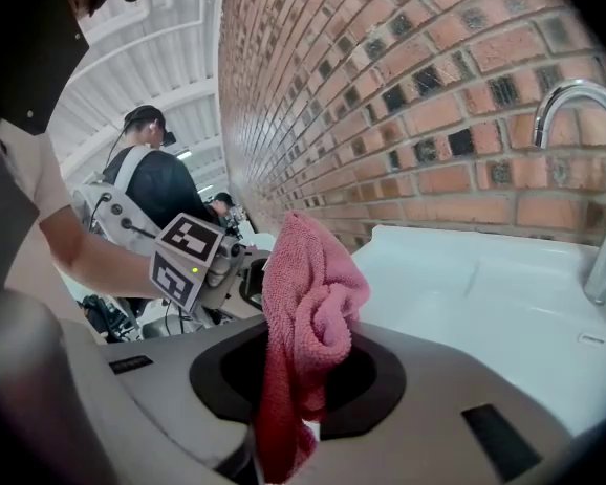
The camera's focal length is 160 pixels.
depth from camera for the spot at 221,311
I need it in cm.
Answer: Maybe 15.4 cm.
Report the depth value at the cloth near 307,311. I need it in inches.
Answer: Depth: 3.4 in.
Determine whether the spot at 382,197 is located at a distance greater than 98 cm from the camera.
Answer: no
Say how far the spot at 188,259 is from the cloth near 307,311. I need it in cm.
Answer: About 12.8 cm.
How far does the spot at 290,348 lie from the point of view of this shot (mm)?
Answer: The camera is 81 mm from the spot at 290,348.
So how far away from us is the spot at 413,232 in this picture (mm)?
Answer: Approximately 350 mm.
